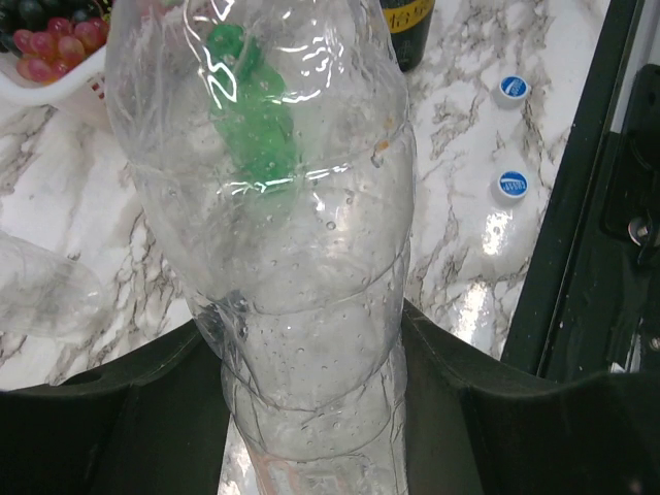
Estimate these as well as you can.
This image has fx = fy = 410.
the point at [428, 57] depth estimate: 427 millimetres
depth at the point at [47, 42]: 318 millimetres
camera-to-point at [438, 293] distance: 349 millimetres
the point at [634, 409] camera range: 32 millimetres
